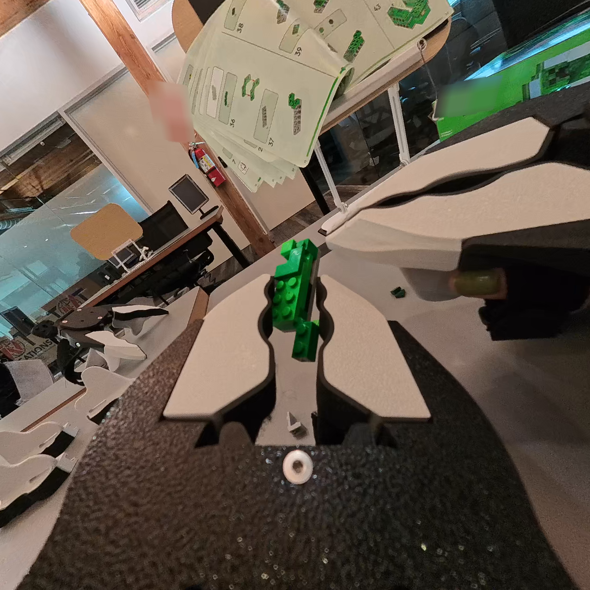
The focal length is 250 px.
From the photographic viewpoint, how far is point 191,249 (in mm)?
1593

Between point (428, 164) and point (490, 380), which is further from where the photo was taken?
point (490, 380)

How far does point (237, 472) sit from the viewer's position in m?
0.049

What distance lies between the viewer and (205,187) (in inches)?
129.48

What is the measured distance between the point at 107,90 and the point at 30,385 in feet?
10.430

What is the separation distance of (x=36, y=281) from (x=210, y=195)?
2.709 metres

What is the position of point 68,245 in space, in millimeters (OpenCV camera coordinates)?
(-3056, -670, 3342)

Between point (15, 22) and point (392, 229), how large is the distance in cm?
448.7

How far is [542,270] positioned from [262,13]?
39.9 centimetres

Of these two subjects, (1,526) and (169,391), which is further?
(1,526)

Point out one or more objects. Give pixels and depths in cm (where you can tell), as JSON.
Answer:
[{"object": "counter", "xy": [447, 367]}, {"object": "instruction booklet", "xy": [271, 80], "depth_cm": 29.6}, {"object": "lego assembly", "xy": [295, 298], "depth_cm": 11.6}]

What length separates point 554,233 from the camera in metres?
0.070

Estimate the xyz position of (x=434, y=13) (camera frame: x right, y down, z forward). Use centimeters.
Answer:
(18.8, -37.9, 33.4)

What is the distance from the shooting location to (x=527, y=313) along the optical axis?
9.8 cm

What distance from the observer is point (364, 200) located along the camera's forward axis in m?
0.112

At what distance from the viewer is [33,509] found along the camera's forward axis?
22.7 cm

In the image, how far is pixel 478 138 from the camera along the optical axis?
0.105 m

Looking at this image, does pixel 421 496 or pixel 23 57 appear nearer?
pixel 421 496
